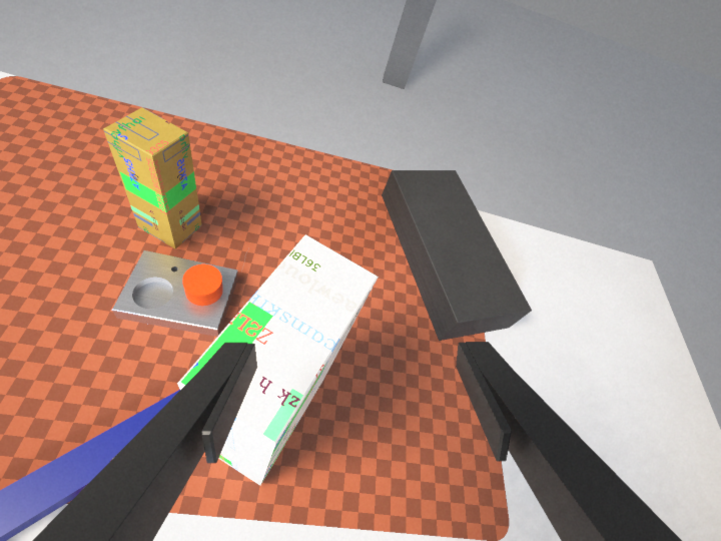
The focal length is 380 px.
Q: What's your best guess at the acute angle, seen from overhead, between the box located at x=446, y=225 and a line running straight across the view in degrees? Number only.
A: 74
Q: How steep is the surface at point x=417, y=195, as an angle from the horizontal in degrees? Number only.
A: 0
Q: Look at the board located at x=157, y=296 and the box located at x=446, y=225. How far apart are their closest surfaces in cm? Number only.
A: 19.1
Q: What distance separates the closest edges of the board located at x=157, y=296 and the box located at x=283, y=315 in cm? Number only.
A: 5.6
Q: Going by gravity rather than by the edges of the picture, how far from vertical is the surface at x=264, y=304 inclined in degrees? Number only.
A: 90
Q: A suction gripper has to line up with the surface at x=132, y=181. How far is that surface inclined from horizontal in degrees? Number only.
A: 90
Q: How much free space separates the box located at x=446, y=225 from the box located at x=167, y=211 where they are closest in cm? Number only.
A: 22.1
